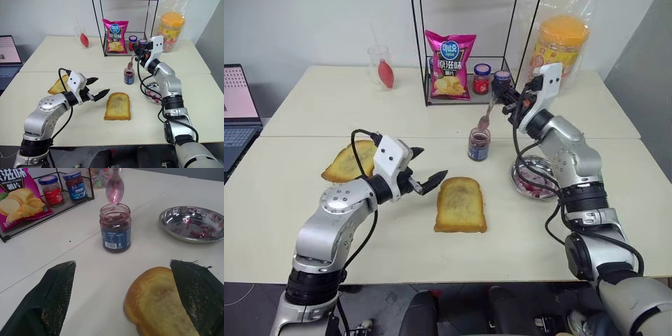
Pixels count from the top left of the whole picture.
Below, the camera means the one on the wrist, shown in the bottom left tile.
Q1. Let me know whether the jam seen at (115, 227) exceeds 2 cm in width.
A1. yes

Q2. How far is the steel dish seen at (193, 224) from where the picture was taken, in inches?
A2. 12.3 in

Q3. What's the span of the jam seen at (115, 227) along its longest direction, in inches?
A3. 3.4 in

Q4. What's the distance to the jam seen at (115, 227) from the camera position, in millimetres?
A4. 231 mm

